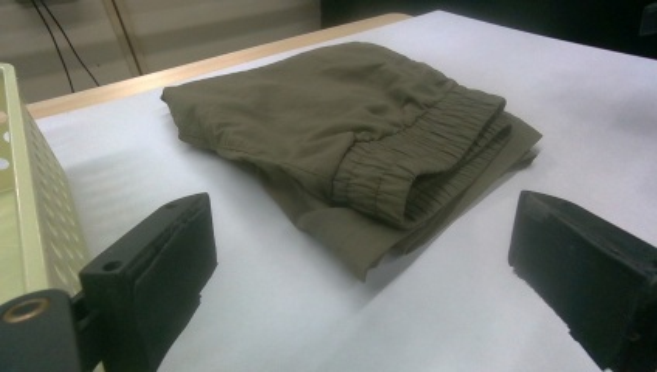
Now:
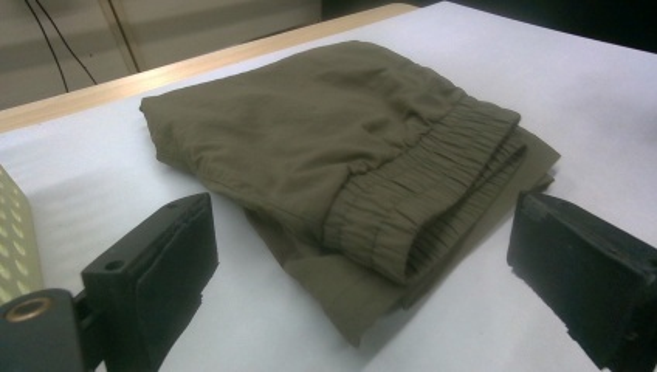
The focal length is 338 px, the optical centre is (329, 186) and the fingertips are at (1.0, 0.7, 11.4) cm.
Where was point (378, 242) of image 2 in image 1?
[381, 190]
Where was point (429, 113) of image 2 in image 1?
[425, 99]
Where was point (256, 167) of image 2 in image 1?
[271, 140]
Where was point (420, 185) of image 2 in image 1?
[416, 153]
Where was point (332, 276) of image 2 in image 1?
[340, 222]
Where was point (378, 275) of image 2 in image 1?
[381, 222]
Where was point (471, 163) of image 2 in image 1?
[462, 139]
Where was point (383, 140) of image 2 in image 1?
[383, 119]
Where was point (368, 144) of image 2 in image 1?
[370, 120]
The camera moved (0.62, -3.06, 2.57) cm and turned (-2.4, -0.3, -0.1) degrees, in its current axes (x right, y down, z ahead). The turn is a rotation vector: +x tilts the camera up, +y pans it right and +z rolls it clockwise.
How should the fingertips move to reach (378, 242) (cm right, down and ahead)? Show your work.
Same point in image 1: (381, 190)
Lens distortion: small
Corrected for the turn = (381, 190) rotated by (2.4, 0.3, 0.1) degrees = (383, 176)
Shift in y = 176 − 242 = -66 px
Pixels from centre = 176 − 186 = -10 px
Depth = (focal length × move down − pixels from centre × move ahead) ÷ shift = (338 × (-3.06) − (-10) × 2.57) ÷ (-66) = (-1034.28 − (-25.7)) ÷ (-66) = -1008.58 ÷ (-66) = 15.3 cm
Right of the camera = (x − centre x) × depth ÷ focal length = (378 − 329) × 15.3 ÷ 338 = 2.2 cm
Down from the camera = (y − centre y) × depth ÷ focal length = (242 − 186) × 15.3 ÷ 338 = 2.5 cm
Offset = (right, down, depth) − fingertips = (2.2, 2.5, 15.3) − (1.0, 0.7, 11.4) = (1.2, 1.8, 3.9) cm
Would the fingertips close on that exact spot? no
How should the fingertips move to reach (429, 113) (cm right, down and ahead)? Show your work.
Same point in image 1: (425, 99)
Lens distortion: small
Corrected for the turn = (425, 99) rotated by (2.4, 0.3, 0.1) degrees = (428, 84)
Shift in y = 84 − 113 = -29 px
Pixels from centre = 84 − 186 = -102 px
Depth = (focal length × move down − pixels from centre × move ahead) ÷ shift = (338 × (-3.06) − (-102) × 2.57) ÷ (-29) = (-1034.28 − (-262.14)) ÷ (-29) = -772.14 ÷ (-29) = 26.6 cm
Right of the camera ≈ 8.0 cm
Down from the camera ≈ -5.7 cm
Offset = (right, down, depth) − fingertips = (8.0, -5.7, 26.6) − (1.0, 0.7, 11.4) = (7.0, -6.4, 15.2) cm
Would the fingertips close on that exact spot? no
